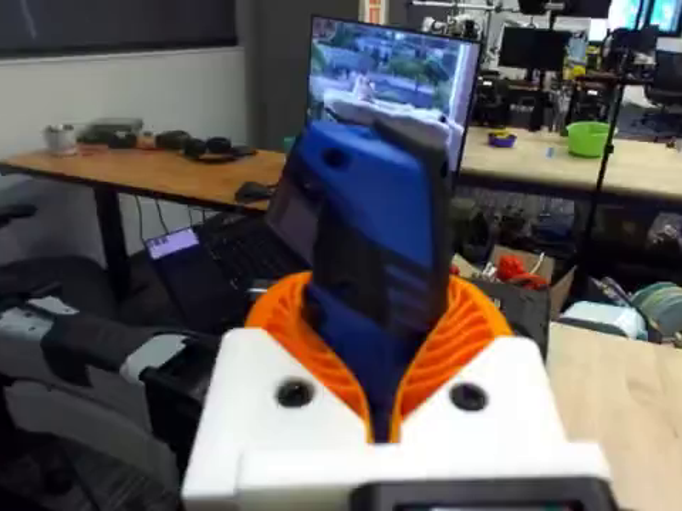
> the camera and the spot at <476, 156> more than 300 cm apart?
No.
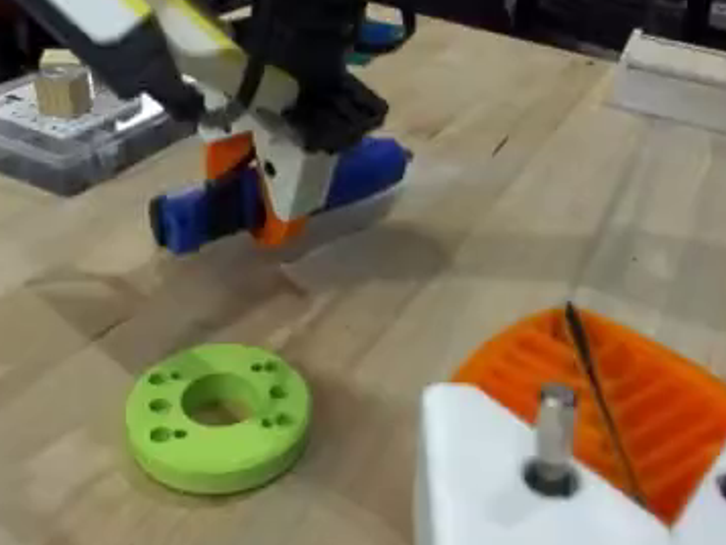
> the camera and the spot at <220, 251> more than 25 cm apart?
Yes.
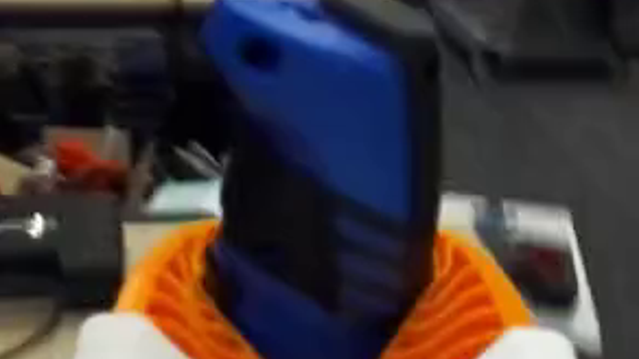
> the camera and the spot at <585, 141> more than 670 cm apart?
No.
